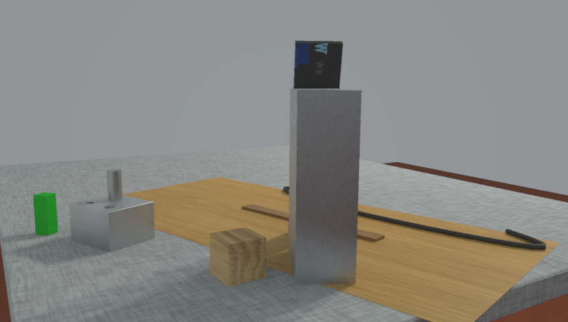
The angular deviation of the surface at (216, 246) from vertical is 0°.
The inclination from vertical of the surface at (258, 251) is 0°.
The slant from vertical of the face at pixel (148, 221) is 0°.
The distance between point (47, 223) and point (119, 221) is 120 mm.
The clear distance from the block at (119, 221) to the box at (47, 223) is 40 mm.
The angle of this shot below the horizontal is 9°.
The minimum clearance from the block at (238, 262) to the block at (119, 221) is 137 mm.
